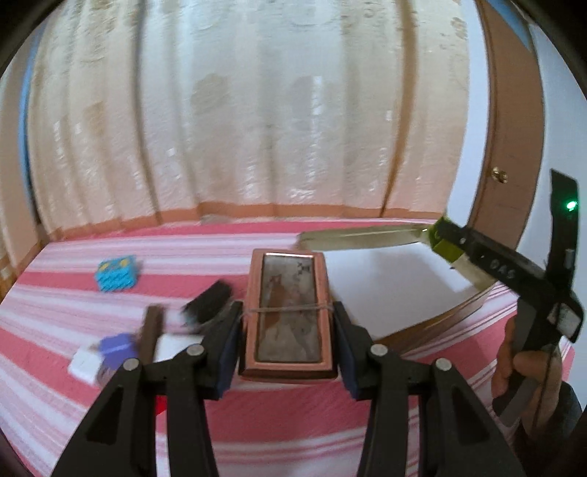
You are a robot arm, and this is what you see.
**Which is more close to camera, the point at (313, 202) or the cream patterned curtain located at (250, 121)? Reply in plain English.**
The cream patterned curtain located at (250, 121), by the look of it.

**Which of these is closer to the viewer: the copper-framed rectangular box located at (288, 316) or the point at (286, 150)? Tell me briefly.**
I'd say the copper-framed rectangular box located at (288, 316).

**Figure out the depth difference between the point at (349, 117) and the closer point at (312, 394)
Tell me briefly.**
I'd say 21cm.

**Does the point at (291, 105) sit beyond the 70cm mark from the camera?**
No

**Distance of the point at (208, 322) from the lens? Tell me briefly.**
20cm, roughly.

